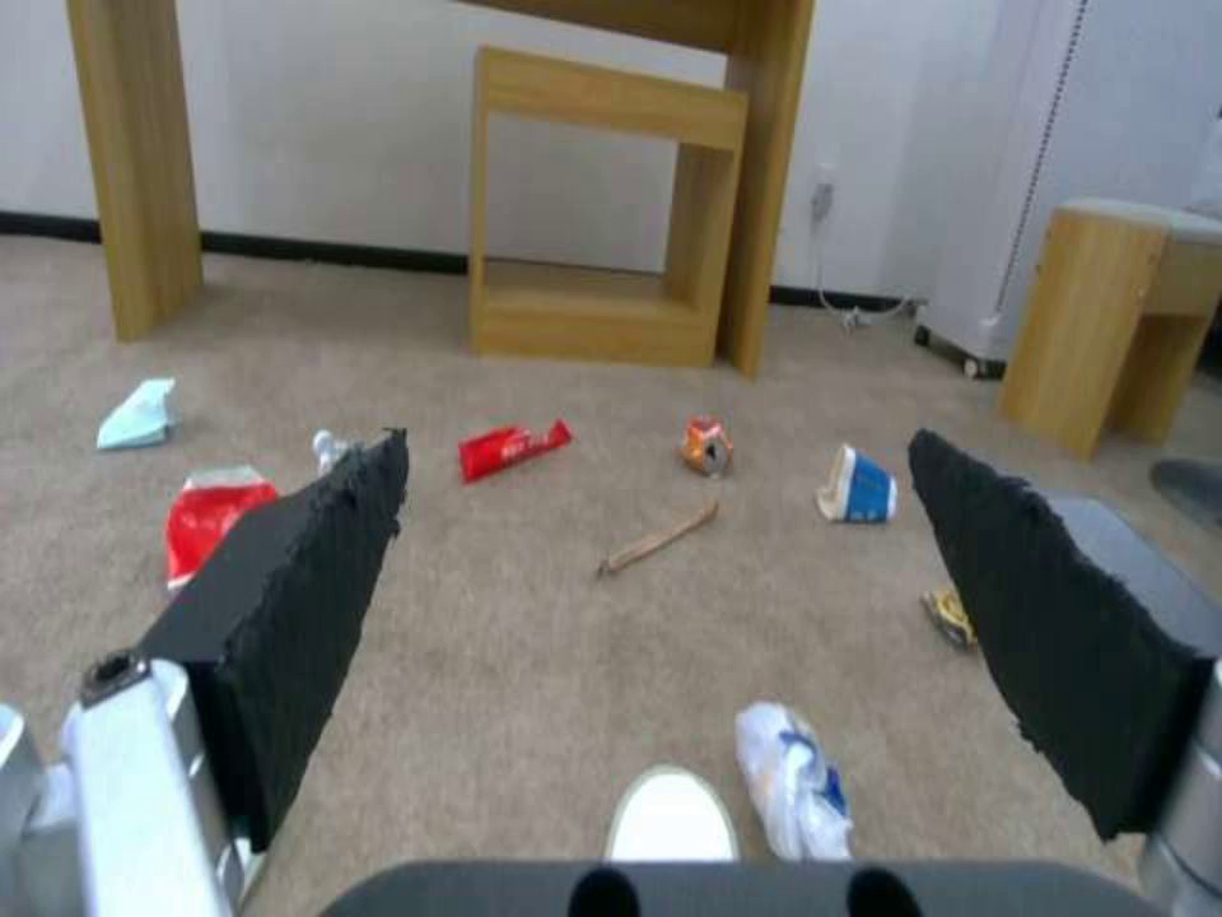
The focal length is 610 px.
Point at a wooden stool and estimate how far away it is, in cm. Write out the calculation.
Location: (1109, 319)
Endpoints: (1027, 303), (1200, 353)
Size in the image = sqrt((1200 - 1027)^2 + (353 - 303)^2) = 180 px
Physical size: about 41.6 cm
Distance = focal length * physical size / size in the image = 610 * 41.6 / 180 = 141.0 cm
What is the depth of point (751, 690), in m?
0.68
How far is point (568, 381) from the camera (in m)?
1.31
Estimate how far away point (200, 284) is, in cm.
147.7
